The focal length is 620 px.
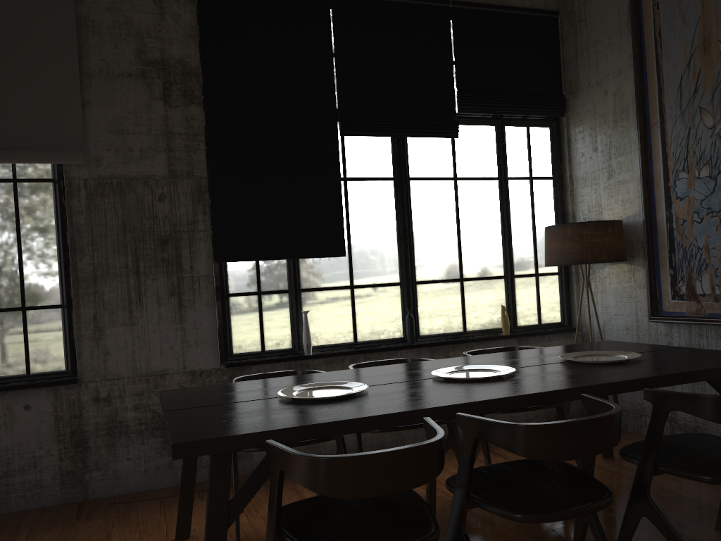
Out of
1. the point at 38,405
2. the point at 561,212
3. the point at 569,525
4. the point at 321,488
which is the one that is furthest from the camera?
the point at 561,212

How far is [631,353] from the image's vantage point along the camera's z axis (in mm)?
4311

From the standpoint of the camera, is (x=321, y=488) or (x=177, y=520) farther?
(x=177, y=520)

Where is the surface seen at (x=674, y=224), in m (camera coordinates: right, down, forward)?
(2.73, -0.58, 5.43)

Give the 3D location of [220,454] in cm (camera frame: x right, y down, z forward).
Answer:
(-63, 73, 280)

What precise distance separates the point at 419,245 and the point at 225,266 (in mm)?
1924

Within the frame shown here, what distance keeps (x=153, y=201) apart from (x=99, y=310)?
1016 mm

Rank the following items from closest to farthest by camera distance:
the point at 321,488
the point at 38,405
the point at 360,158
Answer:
the point at 321,488 < the point at 38,405 < the point at 360,158

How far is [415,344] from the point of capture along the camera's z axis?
607cm

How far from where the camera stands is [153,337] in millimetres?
5287

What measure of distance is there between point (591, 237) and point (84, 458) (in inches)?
187

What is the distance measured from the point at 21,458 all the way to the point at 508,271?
15.7 ft

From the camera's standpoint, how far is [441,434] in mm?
2545

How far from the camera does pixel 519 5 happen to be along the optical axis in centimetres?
654

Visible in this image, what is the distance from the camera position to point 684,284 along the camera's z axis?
5.38 m

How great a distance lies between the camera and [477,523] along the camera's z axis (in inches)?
162

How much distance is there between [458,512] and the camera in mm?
2955

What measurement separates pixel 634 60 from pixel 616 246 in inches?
66.4

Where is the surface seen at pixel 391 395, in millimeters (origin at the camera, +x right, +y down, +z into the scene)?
(172, 575, 3423)

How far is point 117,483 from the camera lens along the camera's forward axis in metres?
5.18

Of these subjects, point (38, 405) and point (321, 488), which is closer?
point (321, 488)

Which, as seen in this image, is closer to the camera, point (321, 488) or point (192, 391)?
point (321, 488)

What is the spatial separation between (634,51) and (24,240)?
5.51 meters
